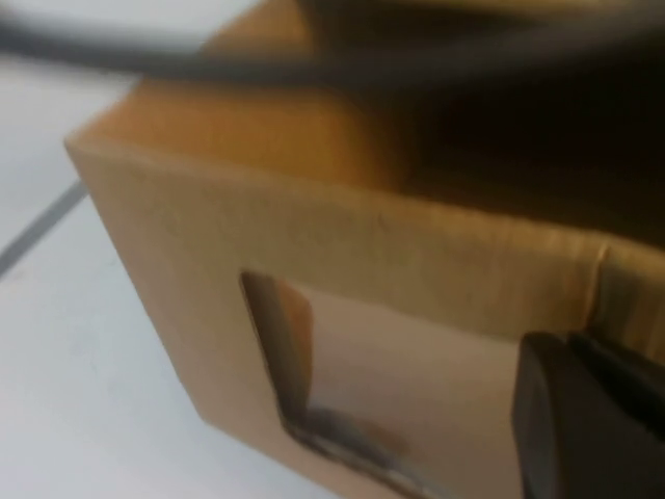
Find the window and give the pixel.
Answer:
(343,386)

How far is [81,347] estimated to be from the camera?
0.52 meters

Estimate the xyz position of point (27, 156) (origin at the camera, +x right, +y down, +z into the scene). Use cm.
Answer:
(-36.5, -13.2, 78.1)

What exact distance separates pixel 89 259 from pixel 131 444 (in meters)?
0.23

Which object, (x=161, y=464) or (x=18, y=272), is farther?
(x=18, y=272)

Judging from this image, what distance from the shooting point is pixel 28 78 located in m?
0.97

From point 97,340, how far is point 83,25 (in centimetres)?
57.9

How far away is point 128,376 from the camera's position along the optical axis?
0.49 metres

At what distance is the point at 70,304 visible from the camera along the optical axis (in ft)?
1.84

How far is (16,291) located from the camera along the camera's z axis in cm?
58.5

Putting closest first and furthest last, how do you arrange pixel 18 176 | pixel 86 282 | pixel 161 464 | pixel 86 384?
pixel 161 464 < pixel 86 384 < pixel 86 282 < pixel 18 176

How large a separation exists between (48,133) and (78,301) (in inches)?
14.04

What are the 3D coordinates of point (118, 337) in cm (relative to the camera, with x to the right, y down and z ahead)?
(-16.9, 6.1, 52.1)

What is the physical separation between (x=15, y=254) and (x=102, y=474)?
30.0 centimetres

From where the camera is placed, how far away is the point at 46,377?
49.8 centimetres

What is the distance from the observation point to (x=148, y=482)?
1.365 feet

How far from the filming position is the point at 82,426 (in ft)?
1.50

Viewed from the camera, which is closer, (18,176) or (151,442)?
(151,442)
